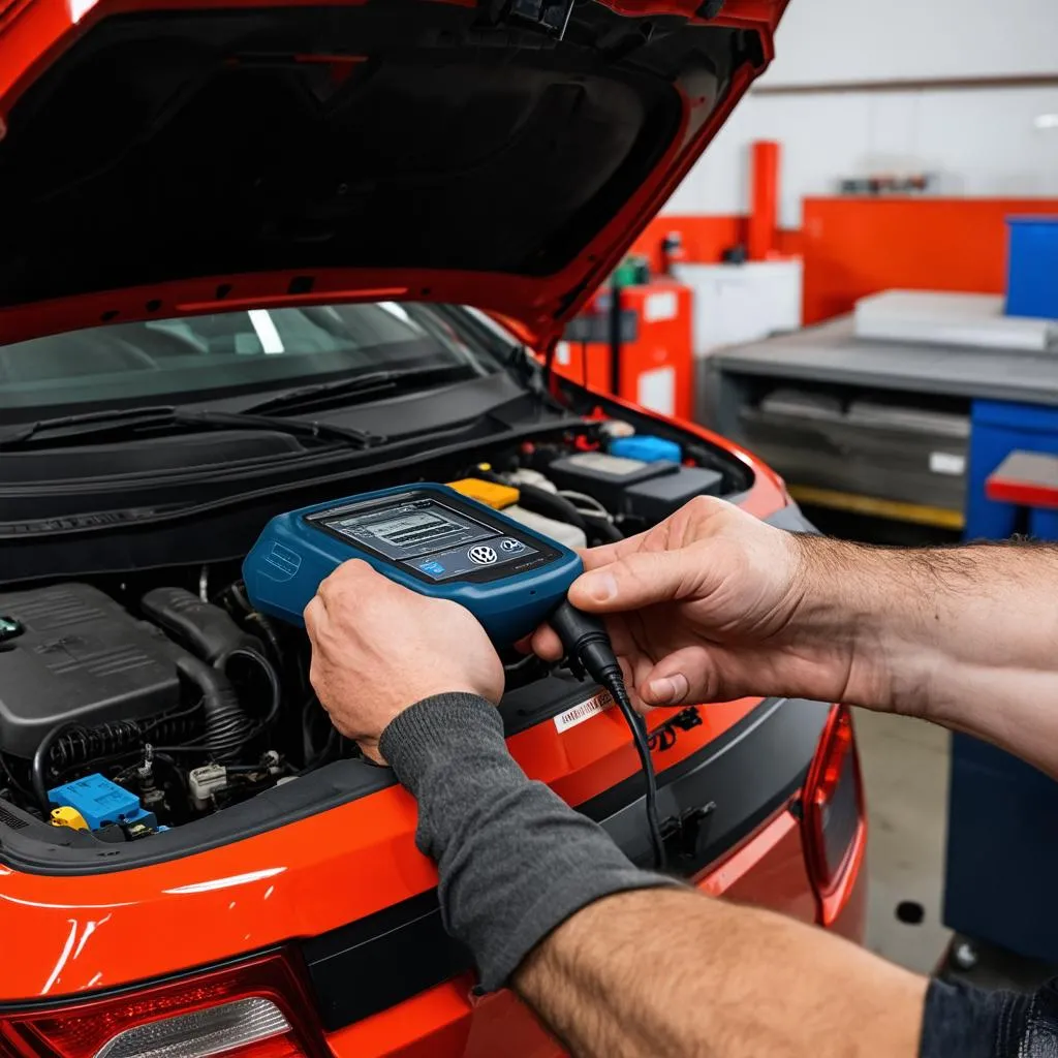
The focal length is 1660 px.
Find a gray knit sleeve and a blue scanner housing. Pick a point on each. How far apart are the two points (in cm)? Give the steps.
Gray knit sleeve: pixel (498, 834), depth ≈ 87.0 cm
Blue scanner housing: pixel (413, 557), depth ≈ 103.0 cm
Offset across the image ≈ 15.3 cm
Depth offset = 103.0 − 87.0 = 16.0 cm
Distance = √(offset across the image² + depth offset²) = √(15.3² + 16.0²) = 22.1 cm
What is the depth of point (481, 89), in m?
1.16
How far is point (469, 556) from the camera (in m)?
1.04
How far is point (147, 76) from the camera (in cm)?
101.1
